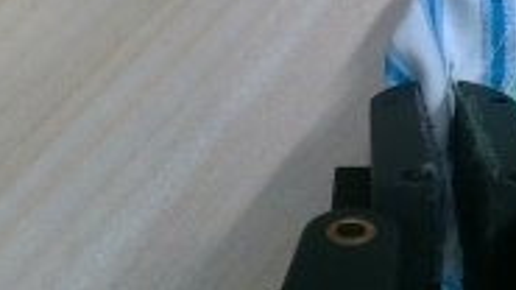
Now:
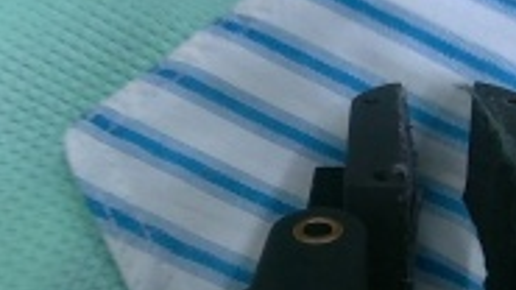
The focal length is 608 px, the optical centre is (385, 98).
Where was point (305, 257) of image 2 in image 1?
on the gripper
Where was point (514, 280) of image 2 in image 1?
on the gripper
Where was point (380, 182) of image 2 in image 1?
on the gripper
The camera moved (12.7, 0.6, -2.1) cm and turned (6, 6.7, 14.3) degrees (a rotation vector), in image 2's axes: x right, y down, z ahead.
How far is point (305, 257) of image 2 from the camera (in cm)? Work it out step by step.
Match in image 1: it moves with the camera, so can't triangulate
Depth by eye ≈ 6.5 cm
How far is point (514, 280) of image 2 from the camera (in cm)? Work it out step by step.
Match in image 1: it moves with the camera, so can't triangulate
Depth by eye ≈ 7.5 cm
